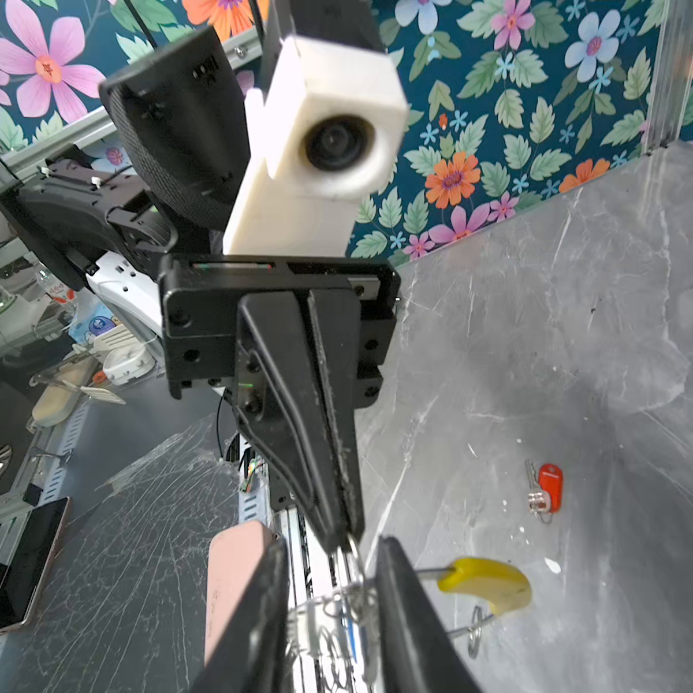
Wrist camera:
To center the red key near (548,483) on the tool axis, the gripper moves 0.224 metres right and 0.217 metres down.
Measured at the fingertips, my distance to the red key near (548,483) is 0.384 metres.
